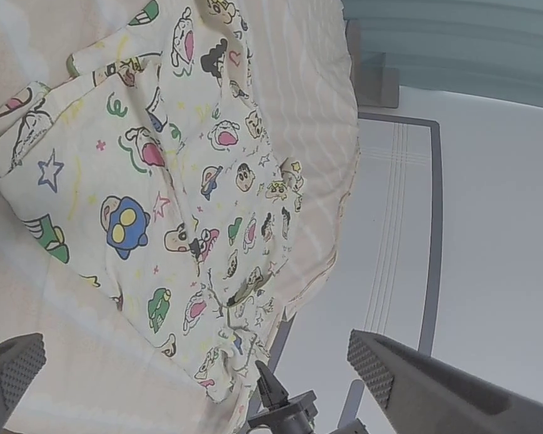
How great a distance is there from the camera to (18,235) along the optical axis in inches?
5.93

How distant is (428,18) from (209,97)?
156.8 cm

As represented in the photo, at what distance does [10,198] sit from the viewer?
134 mm

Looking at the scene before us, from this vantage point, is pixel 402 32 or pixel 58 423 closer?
pixel 58 423

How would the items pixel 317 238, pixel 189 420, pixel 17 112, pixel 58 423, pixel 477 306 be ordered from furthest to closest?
pixel 477 306 > pixel 317 238 > pixel 189 420 > pixel 58 423 > pixel 17 112

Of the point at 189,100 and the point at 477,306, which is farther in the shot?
the point at 477,306

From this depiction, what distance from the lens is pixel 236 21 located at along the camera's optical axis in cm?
27.5

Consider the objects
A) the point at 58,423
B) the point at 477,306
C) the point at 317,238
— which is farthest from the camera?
the point at 477,306

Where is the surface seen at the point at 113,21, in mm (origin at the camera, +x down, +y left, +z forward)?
(-136, 105, 181)

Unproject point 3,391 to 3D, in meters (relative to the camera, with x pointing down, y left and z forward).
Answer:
(0.048, 0.065, 0.060)

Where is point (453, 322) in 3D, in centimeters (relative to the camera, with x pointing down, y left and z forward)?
(33.3, -57.9, 97.2)

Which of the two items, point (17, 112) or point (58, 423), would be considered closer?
point (17, 112)

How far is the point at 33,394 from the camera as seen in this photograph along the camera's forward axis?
17.8 centimetres

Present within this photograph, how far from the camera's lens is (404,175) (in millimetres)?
1310

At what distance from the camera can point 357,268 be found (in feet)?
3.614

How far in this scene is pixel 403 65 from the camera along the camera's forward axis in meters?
1.624

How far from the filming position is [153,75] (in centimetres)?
22.0

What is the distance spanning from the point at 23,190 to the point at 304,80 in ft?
2.169

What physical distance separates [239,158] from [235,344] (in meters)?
0.272

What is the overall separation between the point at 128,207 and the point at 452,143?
5.039 ft

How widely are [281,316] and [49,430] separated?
80.0cm

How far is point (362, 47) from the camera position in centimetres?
161.8

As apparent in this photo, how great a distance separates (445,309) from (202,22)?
107.2cm
